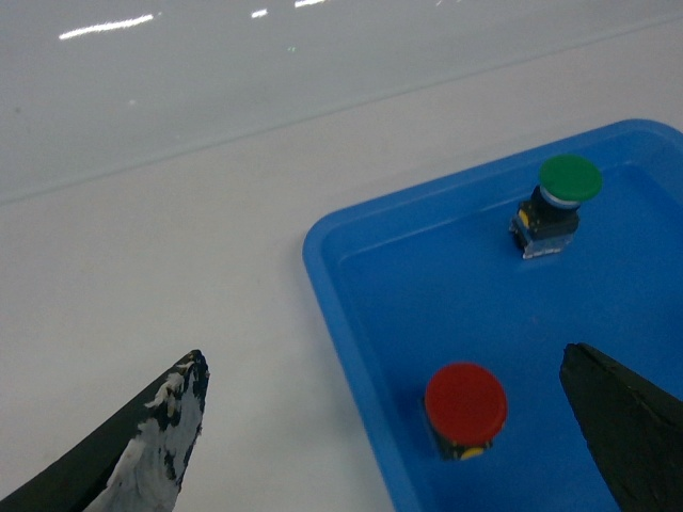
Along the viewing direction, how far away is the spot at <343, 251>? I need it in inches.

13.2 inches

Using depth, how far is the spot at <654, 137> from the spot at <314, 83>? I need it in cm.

30.8 centimeters

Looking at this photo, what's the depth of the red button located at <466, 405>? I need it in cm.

20.5 centimeters

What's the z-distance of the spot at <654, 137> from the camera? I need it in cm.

35.8 centimeters

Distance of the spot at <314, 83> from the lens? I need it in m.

0.432 meters

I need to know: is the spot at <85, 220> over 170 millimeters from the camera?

yes

